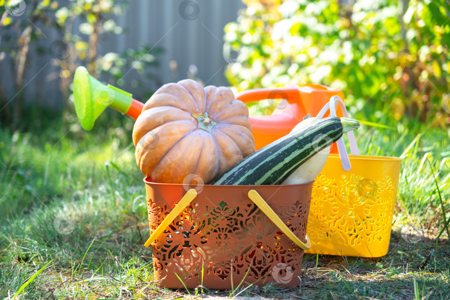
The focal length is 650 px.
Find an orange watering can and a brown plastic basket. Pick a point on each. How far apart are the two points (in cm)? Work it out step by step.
Orange watering can: at (260, 124), depth ~ 130.6 cm
Brown plastic basket: at (228, 235), depth ~ 103.0 cm
Gap in the image plane ~ 19.9 cm
Depth gap = 130.6 - 103.0 = 27.6 cm
Total distance = sqrt(gap in the image plane**2 + depth gap**2) = sqrt(19.9**2 + 27.6**2) = 34.0 cm
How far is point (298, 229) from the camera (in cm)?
106.5
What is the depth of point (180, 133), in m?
1.086
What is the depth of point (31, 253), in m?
1.230
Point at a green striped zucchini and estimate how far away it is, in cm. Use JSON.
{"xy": [286, 153], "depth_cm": 107.1}
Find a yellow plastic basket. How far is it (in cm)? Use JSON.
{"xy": [353, 202], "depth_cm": 116.7}
